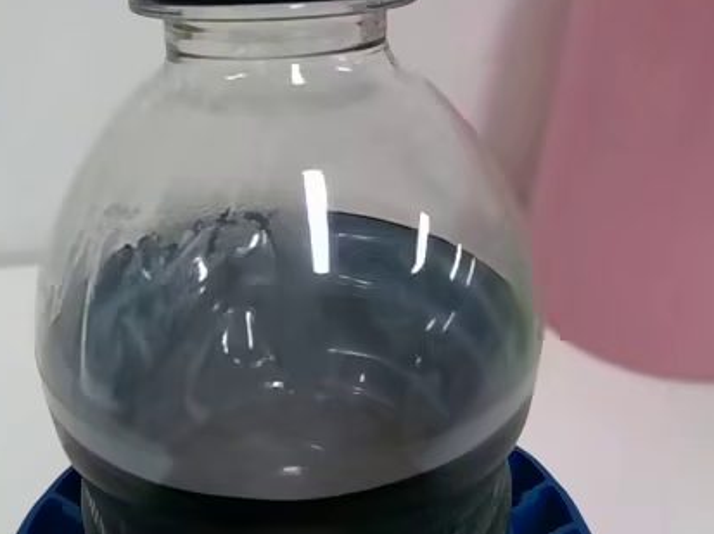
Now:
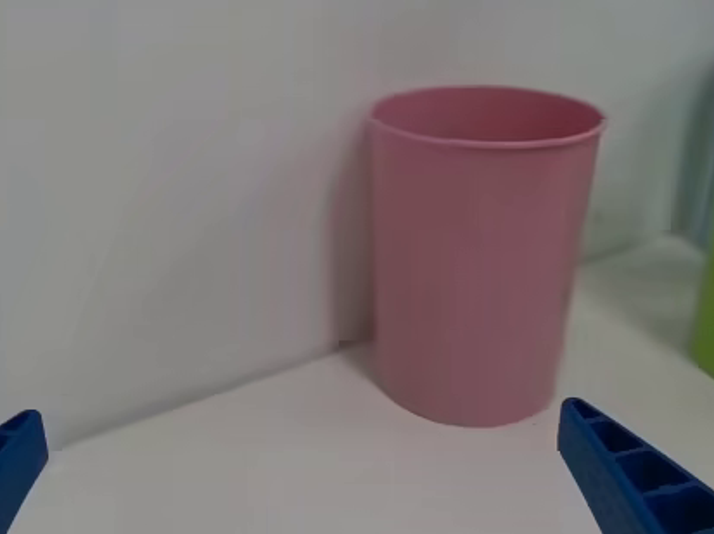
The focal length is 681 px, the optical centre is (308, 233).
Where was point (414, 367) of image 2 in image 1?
[576, 269]
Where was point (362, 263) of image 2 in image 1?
[534, 126]
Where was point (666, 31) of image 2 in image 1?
out of view
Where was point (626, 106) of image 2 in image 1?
out of view
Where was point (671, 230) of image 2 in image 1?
out of view
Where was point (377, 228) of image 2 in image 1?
[570, 56]
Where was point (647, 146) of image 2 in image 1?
out of view
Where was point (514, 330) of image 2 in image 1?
out of view
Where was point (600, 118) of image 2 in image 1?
out of view
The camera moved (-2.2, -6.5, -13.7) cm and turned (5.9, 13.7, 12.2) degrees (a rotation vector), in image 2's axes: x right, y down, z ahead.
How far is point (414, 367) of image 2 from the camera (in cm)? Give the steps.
Match in image 1: (576, 269)
Lens distortion: small
With the camera's turn undone = (576, 269) rotated by (-5.9, -13.7, -12.2) degrees = (412, 297)
Parallax in y = 297 − 367 = -70 px
Pixels from centre = 297 − 233 = 64 px
Depth = (focal length × move down − pixels from centre × move ahead) / parallax = (681 × (-6.5) − 64 × (-13.7)) / (-70) = (-4426.5 − (-876.8)) / (-70) = -3549.7 / (-70) = 50.7 cm
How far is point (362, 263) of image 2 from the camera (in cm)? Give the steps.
Match in image 1: (534, 126)
Lens distortion: small
With the camera's turn undone = (534, 126) rotated by (-5.9, -13.7, -12.2) degrees = (344, 174)
Parallax in y = 174 − 263 = -89 px
Pixels from centre = 174 − 233 = -59 px
Depth = (focal length × move down − pixels from centre × move ahead) / parallax = (681 × (-6.5) − (-59) × (-13.7)) / (-89) = (-4426.5 − 808.3) / (-89) = -5234.8 / (-89) = 58.8 cm
